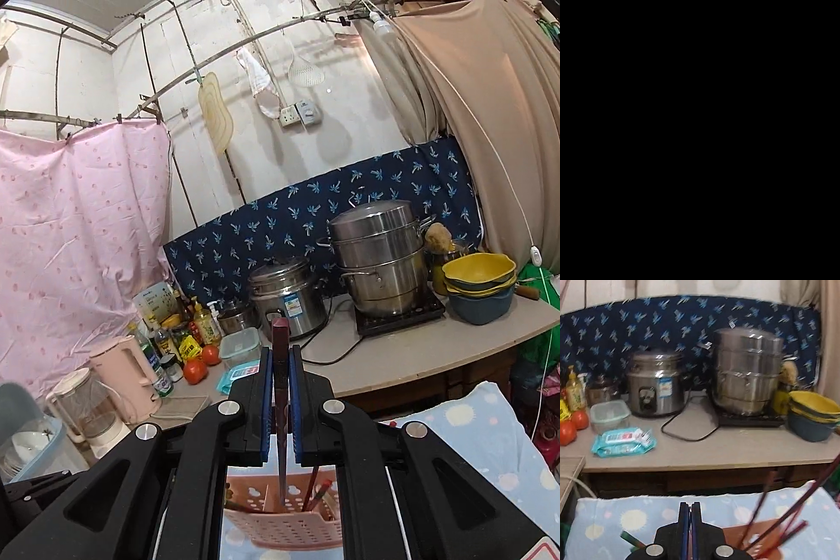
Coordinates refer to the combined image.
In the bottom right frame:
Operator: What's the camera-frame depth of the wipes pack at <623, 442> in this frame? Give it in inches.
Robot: 24.4in
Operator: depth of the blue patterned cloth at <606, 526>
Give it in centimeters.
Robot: 39.2cm
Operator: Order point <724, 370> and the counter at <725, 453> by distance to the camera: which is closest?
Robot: The counter at <725, 453>
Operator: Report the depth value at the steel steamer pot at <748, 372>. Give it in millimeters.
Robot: 740mm
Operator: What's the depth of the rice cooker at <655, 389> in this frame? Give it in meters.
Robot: 0.798m
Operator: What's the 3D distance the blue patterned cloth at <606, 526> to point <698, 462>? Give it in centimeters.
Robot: 31.5cm
